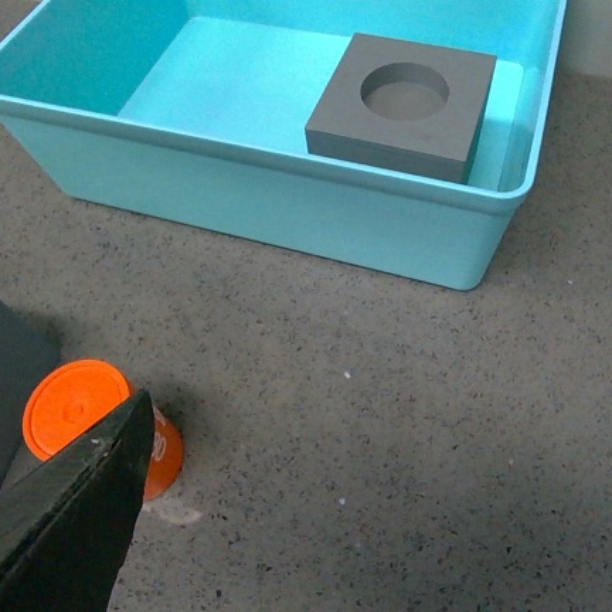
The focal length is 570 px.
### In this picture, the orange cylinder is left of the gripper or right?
Left.

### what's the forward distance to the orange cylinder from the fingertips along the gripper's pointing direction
108 millimetres.

